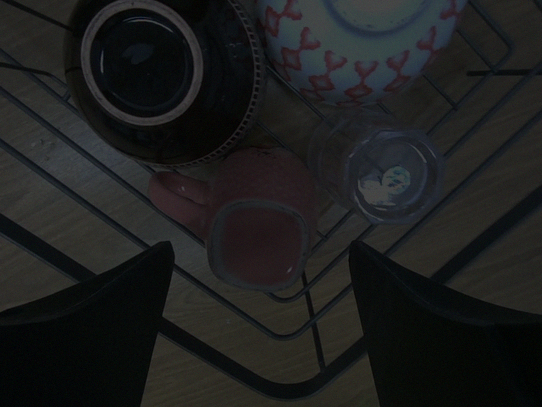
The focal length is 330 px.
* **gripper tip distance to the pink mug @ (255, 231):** 1.2 cm
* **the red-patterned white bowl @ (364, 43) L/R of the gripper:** Right
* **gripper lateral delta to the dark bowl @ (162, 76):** 4.3 cm to the left
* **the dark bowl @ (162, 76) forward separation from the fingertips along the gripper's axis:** 5.8 cm
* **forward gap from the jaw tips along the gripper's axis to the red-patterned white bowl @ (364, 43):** 7.6 cm
